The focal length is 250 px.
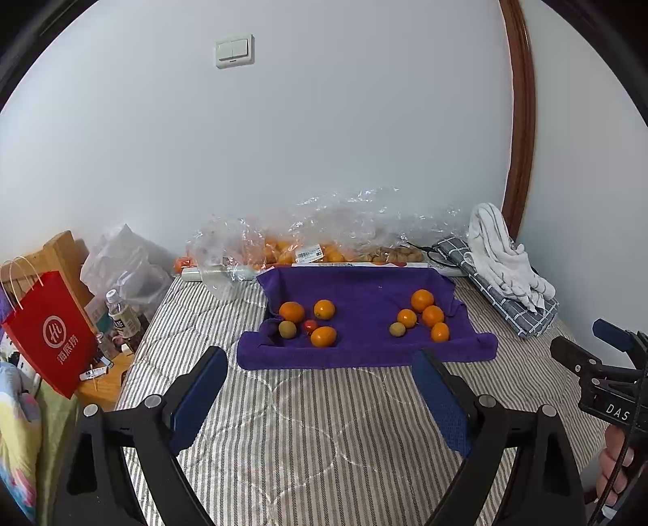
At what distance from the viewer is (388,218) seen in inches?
21.23

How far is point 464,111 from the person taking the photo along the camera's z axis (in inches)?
18.27

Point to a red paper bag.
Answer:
[49,332]

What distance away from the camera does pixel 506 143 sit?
0.508m

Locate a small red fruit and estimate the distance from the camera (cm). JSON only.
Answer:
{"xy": [310, 325], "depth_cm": 37.3}

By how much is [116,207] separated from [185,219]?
24.5cm

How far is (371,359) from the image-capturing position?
0.326 m

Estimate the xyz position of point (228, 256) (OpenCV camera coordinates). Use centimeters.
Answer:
(-19.2, -5.2, 49.7)

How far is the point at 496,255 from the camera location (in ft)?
1.428

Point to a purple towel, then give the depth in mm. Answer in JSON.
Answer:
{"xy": [365, 300], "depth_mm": 452}

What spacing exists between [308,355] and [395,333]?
14.2 cm

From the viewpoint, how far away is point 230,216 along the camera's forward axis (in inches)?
20.83

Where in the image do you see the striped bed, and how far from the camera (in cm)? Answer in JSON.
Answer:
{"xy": [308, 425], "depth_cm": 26.2}

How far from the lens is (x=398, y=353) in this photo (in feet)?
1.060

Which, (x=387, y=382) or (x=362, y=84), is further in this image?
(x=362, y=84)

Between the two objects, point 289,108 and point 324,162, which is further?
point 324,162

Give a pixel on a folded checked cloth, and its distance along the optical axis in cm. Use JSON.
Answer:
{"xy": [502, 300], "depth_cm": 39.1}

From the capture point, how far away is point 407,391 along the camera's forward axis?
298mm

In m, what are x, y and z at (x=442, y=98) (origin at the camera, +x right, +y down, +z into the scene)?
(0.311, -0.462, 0.448)

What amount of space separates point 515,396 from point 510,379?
33 millimetres

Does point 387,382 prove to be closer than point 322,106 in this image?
Yes

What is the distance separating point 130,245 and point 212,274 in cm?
23.7

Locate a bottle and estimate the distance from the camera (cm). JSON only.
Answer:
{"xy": [120, 314], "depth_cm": 41.1}
